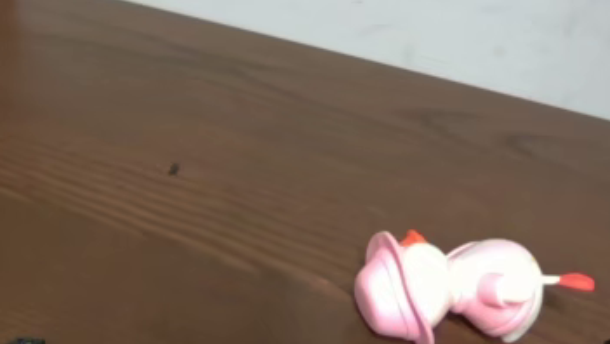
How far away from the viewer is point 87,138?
0.432 meters

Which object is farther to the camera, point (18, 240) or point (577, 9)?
point (577, 9)

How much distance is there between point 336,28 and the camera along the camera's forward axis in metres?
0.612

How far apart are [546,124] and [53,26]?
0.510 meters

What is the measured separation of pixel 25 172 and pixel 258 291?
0.613ft

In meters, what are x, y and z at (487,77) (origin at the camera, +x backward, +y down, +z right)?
(-0.592, -0.100, 0.192)

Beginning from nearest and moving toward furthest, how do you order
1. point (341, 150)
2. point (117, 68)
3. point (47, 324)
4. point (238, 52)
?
point (47, 324), point (341, 150), point (117, 68), point (238, 52)

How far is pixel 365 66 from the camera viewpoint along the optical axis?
1.983 ft

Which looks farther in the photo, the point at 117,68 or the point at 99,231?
the point at 117,68

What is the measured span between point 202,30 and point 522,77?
0.347 meters

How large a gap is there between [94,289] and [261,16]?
1.319ft

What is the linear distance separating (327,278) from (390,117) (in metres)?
0.221

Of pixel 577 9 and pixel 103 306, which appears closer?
pixel 103 306

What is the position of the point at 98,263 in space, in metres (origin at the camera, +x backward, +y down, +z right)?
(-0.329, 0.053, -0.120)

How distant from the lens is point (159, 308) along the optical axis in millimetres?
309

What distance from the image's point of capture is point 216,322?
0.307 m

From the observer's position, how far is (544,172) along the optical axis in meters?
0.477

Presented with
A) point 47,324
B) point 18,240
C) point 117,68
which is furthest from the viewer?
point 117,68

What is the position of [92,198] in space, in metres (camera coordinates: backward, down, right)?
(-0.374, 0.018, -0.140)

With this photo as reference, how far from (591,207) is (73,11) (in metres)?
0.555

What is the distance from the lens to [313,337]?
0.307 meters

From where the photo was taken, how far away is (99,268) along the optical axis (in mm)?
327

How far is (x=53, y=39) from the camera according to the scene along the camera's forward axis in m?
0.561
